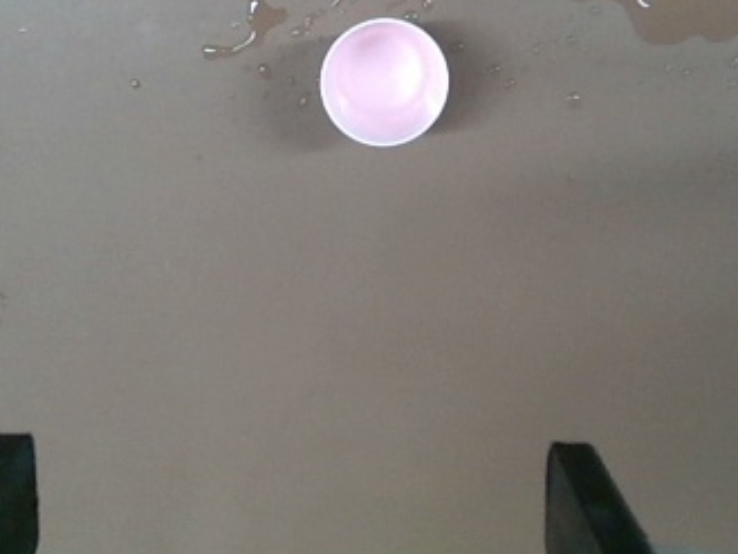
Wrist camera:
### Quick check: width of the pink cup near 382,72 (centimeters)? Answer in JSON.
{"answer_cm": 7.8}

